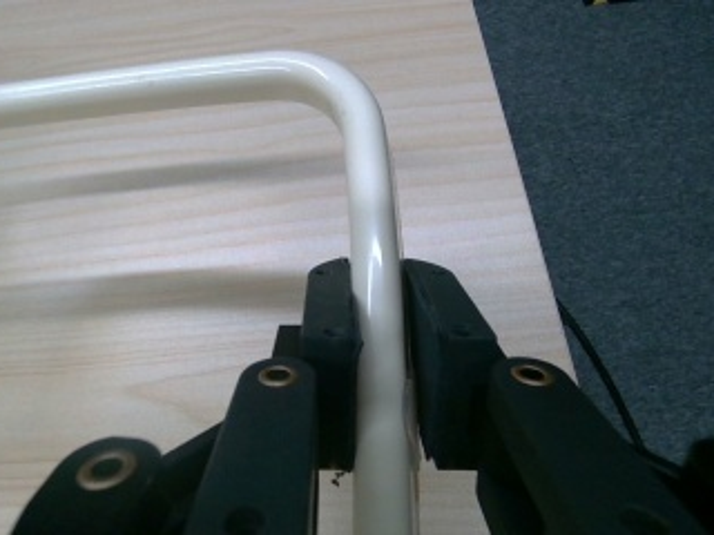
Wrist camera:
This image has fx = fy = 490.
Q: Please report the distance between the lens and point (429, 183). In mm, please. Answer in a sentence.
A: In camera coordinates, point (429, 183) has a depth of 187 millimetres.
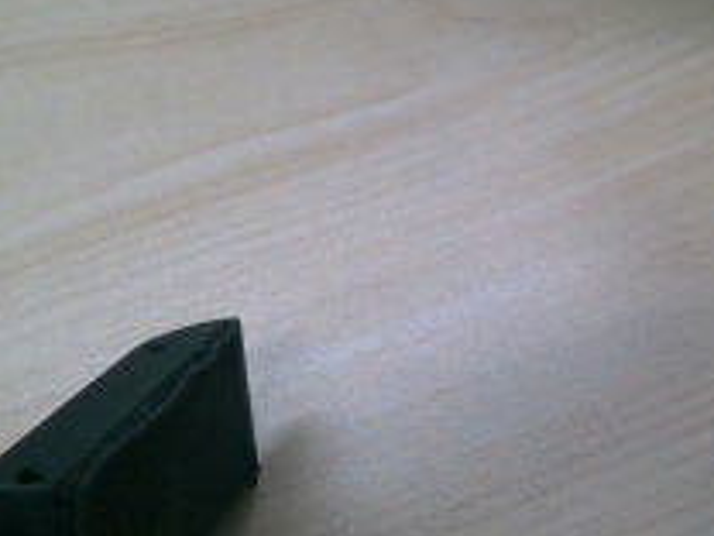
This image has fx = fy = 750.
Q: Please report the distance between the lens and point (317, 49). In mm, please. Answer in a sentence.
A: In camera coordinates, point (317, 49) has a depth of 146 millimetres.
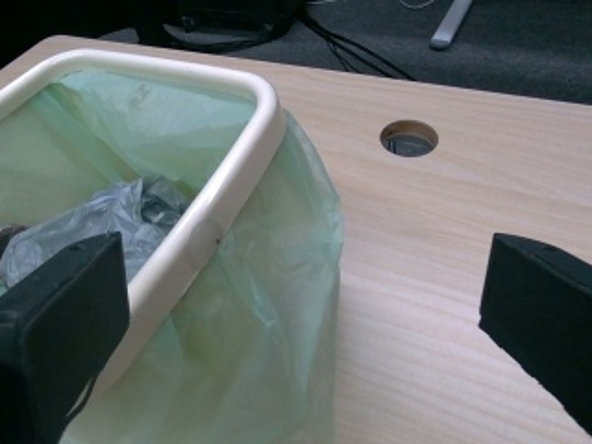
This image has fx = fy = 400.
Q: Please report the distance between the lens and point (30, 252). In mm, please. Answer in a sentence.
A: In camera coordinates, point (30, 252) has a depth of 175 millimetres.
